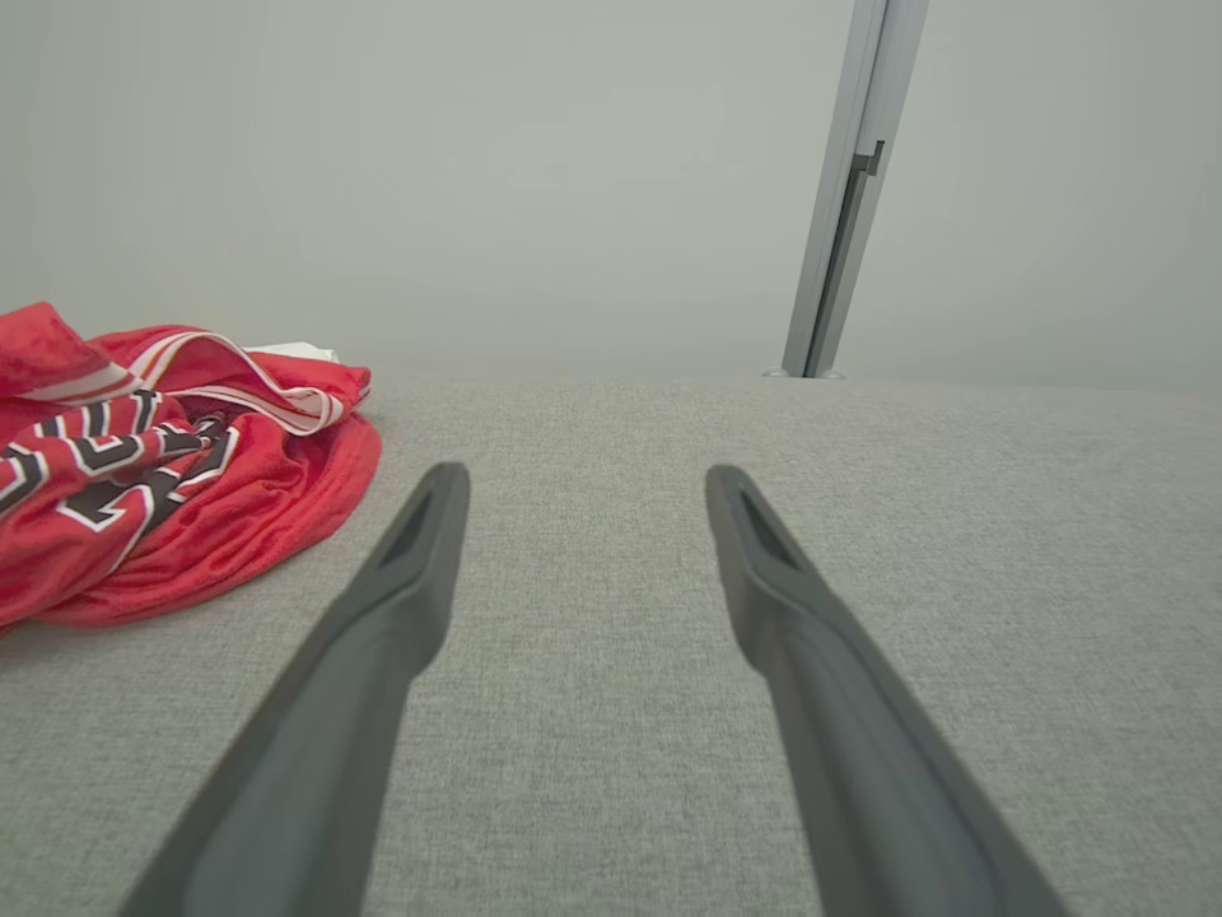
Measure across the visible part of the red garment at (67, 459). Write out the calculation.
True size: about 12.5 cm
Endpoints: (29, 307), (110, 625)
Apparent size = sqrt((110 - 29)^2 + (625 - 307)^2) = 328 px
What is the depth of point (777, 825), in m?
0.182
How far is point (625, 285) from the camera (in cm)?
71.5
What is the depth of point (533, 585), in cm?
25.6
